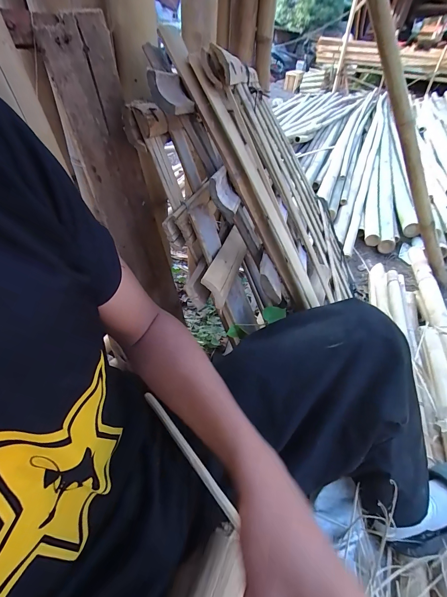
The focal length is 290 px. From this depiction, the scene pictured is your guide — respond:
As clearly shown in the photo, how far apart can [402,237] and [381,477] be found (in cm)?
169.7

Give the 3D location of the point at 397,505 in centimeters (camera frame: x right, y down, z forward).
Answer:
(27.4, 32.5, 46.1)

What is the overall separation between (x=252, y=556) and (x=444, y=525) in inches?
20.11

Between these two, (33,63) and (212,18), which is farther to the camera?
(212,18)

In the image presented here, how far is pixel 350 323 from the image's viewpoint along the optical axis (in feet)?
1.168

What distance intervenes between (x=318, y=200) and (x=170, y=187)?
0.887 m

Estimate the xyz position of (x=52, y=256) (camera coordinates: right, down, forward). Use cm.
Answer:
(-11.2, -2.7, 19.2)

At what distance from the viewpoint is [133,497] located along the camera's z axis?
1.037ft

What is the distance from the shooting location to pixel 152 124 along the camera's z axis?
36.7cm

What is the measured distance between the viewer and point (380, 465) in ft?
1.353

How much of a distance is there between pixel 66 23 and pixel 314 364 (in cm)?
49.9

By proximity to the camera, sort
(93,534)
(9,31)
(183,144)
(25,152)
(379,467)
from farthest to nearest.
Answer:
(183,144), (379,467), (9,31), (93,534), (25,152)

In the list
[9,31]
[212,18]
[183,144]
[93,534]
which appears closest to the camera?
[93,534]

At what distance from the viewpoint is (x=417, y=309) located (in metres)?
1.340

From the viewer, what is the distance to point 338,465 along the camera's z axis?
0.346 m

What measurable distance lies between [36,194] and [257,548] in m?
0.265

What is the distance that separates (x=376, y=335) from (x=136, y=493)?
1.059 feet

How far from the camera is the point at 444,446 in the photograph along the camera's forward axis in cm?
66.3

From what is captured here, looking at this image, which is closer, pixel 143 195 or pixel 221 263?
pixel 221 263

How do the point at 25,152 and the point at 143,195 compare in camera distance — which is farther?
the point at 143,195

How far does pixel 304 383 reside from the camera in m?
0.352

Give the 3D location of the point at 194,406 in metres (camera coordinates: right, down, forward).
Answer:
(-0.028, 0.101, 0.274)

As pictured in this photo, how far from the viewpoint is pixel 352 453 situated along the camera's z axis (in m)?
0.341
